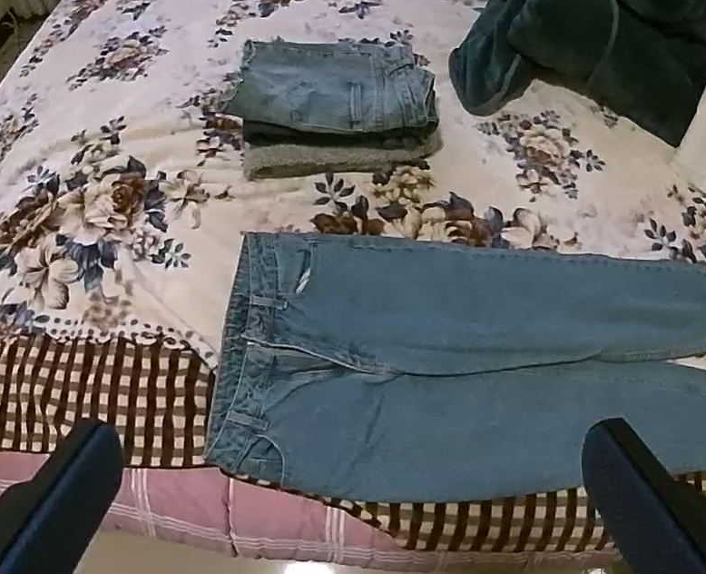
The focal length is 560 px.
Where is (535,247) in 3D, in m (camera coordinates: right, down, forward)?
(0.291, -0.061, 0.853)

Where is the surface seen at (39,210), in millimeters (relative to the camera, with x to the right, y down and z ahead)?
(-571, -134, 893)

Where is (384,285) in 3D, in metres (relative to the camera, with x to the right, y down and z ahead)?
(0.046, -0.002, 0.815)

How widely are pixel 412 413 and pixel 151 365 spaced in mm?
368

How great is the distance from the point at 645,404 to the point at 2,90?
1504 millimetres

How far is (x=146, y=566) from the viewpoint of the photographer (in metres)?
1.031

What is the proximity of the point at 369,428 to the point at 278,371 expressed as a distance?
14.5cm

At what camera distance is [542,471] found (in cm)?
67.9

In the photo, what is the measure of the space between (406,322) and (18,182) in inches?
31.00

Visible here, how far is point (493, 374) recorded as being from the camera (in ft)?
2.449

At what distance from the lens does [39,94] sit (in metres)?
1.074

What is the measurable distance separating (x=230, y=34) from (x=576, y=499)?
111.8 cm

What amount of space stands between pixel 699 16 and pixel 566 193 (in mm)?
478

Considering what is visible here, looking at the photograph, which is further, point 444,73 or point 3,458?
point 444,73

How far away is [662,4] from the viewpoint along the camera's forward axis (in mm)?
843

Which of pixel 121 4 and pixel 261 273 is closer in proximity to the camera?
pixel 261 273

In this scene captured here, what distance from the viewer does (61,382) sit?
733 millimetres

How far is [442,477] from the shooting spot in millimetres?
678

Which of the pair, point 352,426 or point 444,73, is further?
point 444,73

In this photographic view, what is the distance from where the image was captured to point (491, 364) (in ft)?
2.459

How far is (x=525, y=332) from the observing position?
77.4 centimetres
